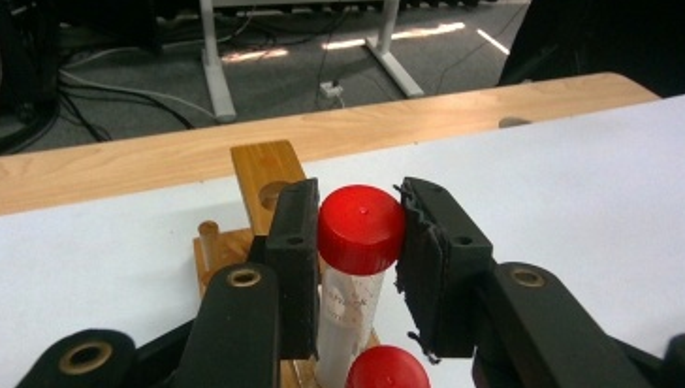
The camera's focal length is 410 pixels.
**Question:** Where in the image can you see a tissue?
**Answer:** Tissue not found.

